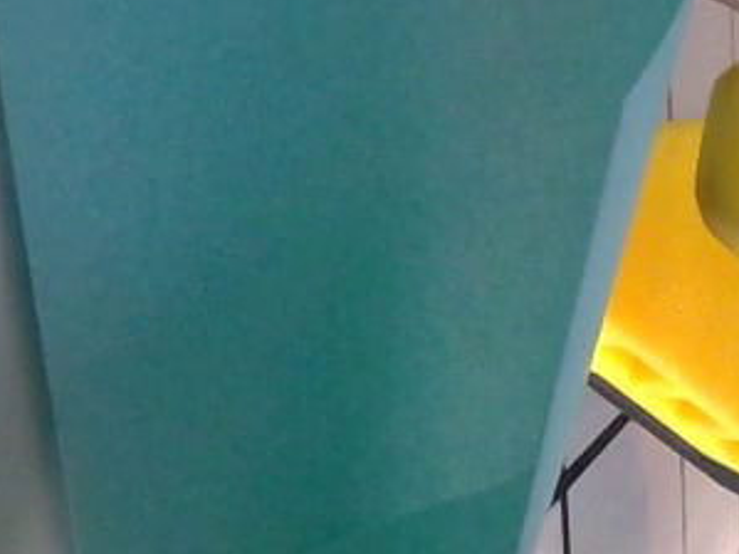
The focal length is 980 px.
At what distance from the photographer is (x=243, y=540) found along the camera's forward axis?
8.7cm

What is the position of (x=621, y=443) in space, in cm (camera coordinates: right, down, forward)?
(5.6, 3.7, 21.3)

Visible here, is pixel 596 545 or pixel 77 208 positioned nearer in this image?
pixel 77 208

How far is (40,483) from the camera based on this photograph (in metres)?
0.074

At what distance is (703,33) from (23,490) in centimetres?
26.9

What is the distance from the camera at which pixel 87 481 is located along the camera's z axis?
7.6cm

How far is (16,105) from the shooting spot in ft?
0.239

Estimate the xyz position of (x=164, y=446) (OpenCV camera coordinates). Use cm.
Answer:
(-1.7, 1.4, 8.1)

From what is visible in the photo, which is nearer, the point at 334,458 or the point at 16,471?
the point at 16,471

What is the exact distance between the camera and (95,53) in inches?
2.98

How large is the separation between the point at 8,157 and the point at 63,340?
14 mm

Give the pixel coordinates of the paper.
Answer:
(315, 251)

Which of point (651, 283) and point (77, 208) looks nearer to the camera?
point (77, 208)

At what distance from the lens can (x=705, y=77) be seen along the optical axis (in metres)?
0.294

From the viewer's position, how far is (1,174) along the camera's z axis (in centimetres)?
7.3

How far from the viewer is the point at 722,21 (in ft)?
1.059

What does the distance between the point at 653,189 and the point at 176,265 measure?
0.230ft
